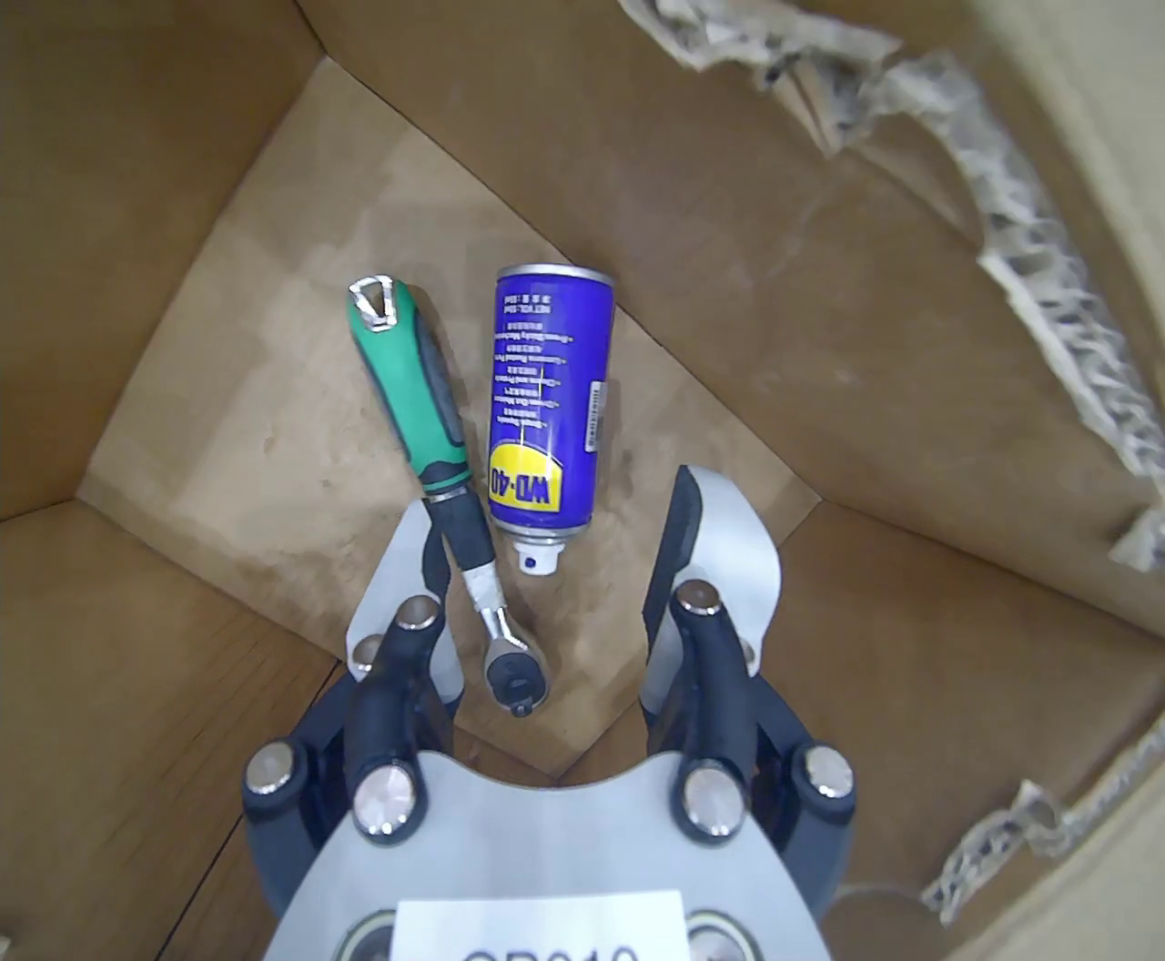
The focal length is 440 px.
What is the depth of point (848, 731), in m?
0.15
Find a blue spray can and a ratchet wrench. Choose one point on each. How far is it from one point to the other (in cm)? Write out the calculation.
Blue spray can: pixel (544, 400), depth ≈ 15.1 cm
Ratchet wrench: pixel (410, 382), depth ≈ 16.6 cm
Offset across the image ≈ 5.2 cm
Depth offset = 16.6 - 15.1 = 1.5 cm
Straight-line distance = sqrt(offset across the image^2 + depth offset^2) = sqrt(5.2^2 + 1.5^2) = 5.4 cm
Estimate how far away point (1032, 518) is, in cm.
9.8
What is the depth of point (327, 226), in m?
0.17
